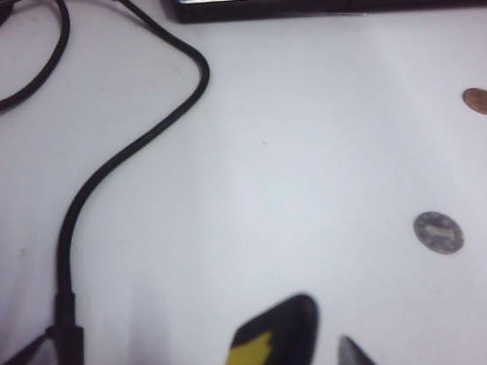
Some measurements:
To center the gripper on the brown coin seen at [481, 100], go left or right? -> In the photo, the brown coin seen at [481, 100] is found to the right of the gripper.
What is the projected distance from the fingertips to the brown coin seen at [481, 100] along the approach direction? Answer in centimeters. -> Moving straight along its axis, the tool tip reaches the level of the brown coin seen at [481, 100] after 14.4cm.
